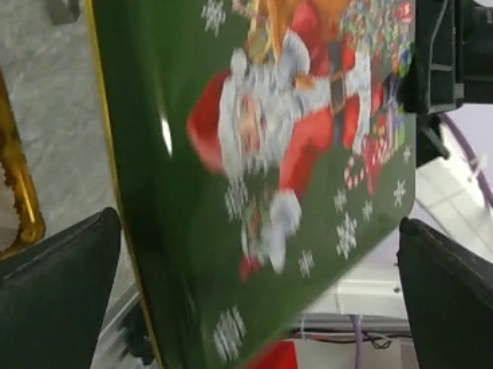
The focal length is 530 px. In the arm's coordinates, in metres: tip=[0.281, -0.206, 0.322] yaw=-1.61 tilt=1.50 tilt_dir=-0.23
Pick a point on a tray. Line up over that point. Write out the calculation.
Tray: pixel (240, 233)
Spot straight below the gripper: (224, 229)
Error right in the image ≈ 0.008 m
Error up in the image ≈ 0.001 m
Image right, in the arm's axes = (cos(yaw), sin(yaw)) = (cos(-1.61), sin(-1.61)) = (-0.039, -0.999)
Image up, in the arm's axes = (-sin(yaw), cos(yaw)) = (0.999, -0.039)
Move = error right * image right + error up * image up = 0.008 * (-0.039, -0.999) + 0.001 * (0.999, -0.039) = (0.001, -0.008) m
Target = tip + move = (0.281, -0.206) + (0.001, -0.008) = (0.282, -0.214) m
Length of the move = sqrt(0.001^2 + (-0.008)^2) = 0.008 m
Already lined up (within 0.02 m)? 0.008 < 0.02, so yes
